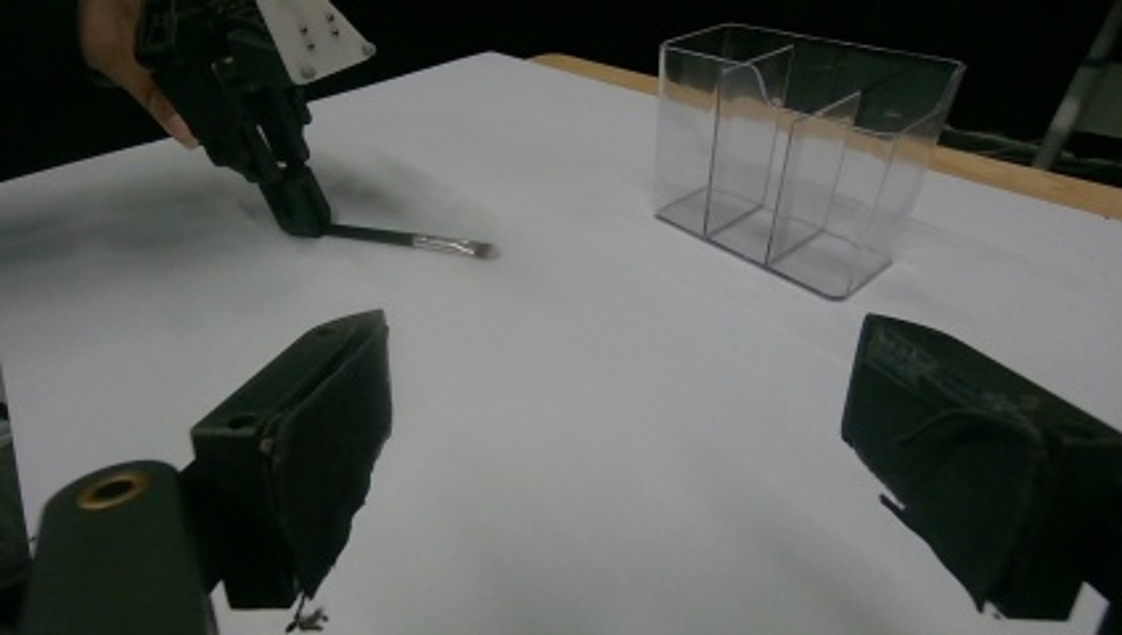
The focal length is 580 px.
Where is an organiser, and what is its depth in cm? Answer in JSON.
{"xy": [800, 115], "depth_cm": 25.4}
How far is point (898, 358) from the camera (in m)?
0.08
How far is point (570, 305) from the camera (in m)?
0.29
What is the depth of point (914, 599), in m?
0.17
